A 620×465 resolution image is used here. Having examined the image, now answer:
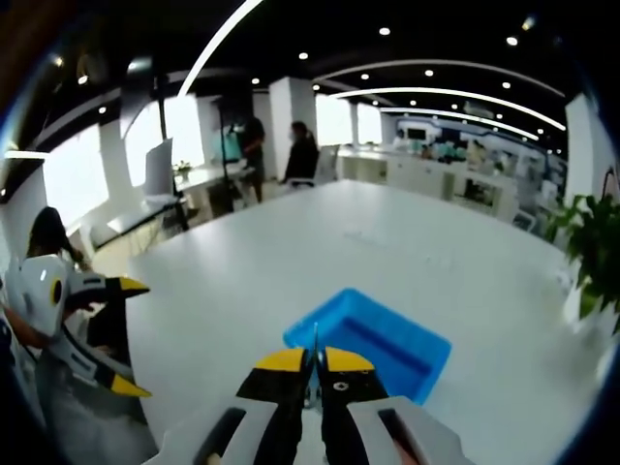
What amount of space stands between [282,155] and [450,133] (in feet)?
12.69

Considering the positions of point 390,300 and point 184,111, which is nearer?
point 390,300

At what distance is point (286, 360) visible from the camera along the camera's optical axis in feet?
0.28

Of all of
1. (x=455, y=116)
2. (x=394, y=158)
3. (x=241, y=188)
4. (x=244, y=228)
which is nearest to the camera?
(x=244, y=228)

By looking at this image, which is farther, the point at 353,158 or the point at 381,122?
the point at 381,122

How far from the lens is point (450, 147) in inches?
124.58

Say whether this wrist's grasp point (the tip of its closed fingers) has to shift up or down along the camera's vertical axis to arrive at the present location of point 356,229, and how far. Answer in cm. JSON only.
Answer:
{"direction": "up", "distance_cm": 11.5}

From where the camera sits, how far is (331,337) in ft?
0.90

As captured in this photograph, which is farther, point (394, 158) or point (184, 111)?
point (184, 111)

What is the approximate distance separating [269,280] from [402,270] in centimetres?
27.5

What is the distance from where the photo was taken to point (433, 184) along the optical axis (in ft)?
6.77

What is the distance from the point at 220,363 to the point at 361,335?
208 mm

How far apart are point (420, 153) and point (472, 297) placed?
4105 millimetres

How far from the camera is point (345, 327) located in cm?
28.7

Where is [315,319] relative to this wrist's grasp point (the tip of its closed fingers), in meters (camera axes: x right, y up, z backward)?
(0.000, -0.032, -0.134)

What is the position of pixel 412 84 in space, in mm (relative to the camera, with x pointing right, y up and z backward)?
(2142, 3511, -2984)

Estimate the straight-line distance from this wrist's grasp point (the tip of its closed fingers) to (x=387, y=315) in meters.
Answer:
0.16

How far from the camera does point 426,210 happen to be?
70.7 cm

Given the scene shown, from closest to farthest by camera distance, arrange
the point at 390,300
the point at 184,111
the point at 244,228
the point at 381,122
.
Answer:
the point at 390,300
the point at 244,228
the point at 184,111
the point at 381,122

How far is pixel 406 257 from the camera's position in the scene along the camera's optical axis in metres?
0.44

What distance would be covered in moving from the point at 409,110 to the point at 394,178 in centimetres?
347.9

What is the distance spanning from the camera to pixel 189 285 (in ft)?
1.29

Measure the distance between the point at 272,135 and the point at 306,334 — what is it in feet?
14.46

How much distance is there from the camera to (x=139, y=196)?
261.8 cm

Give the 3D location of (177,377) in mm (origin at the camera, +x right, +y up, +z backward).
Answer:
(-195, -187, -205)

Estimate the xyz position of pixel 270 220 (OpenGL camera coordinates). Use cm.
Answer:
(-14.0, 9.1, -67.5)

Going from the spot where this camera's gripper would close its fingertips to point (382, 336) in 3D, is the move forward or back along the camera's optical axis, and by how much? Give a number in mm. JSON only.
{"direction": "forward", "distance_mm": 133}
